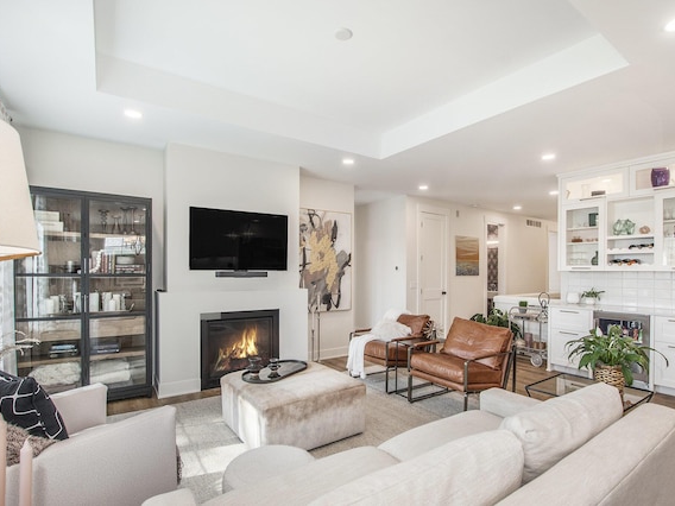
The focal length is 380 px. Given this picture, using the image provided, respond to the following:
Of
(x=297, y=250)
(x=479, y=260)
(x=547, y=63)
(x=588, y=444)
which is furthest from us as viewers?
(x=479, y=260)

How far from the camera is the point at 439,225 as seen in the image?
23.2 feet

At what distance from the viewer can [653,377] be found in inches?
154

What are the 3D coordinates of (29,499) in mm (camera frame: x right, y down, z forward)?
(-707, 566, 907)

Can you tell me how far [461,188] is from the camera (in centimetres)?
598

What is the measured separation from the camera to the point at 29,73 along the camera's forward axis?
275cm

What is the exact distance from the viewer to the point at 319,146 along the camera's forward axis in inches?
161

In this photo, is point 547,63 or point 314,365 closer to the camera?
point 547,63

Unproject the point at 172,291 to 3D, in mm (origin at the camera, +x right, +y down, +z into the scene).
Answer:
(-1699, 399, 4029)

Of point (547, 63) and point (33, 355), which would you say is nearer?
point (547, 63)

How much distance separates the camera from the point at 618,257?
4602mm

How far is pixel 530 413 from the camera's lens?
1325 millimetres

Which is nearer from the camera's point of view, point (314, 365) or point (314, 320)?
point (314, 365)

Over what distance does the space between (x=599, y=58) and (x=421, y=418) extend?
3.02 meters

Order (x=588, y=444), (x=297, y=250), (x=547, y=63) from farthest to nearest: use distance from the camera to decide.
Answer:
(x=297, y=250) → (x=547, y=63) → (x=588, y=444)

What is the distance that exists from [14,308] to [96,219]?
100cm

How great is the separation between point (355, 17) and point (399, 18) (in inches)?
10.9

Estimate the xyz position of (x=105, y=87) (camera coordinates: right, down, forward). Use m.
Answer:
(-1.76, -1.26, 2.97)

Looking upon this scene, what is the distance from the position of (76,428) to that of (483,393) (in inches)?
93.0

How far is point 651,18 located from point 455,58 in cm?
121

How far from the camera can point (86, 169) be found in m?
4.01

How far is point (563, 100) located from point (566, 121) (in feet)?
1.51

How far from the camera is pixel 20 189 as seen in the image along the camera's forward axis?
0.87m
